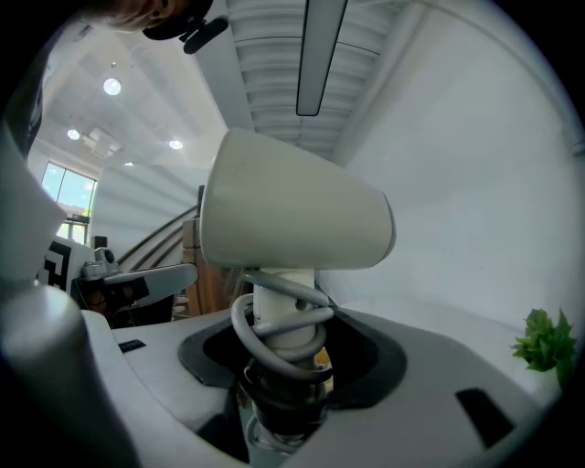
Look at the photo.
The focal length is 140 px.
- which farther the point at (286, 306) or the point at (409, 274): point at (409, 274)
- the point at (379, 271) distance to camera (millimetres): 1039
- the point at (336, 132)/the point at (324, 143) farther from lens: point at (324, 143)
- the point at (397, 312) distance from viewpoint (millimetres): 776
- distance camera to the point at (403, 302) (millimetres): 728
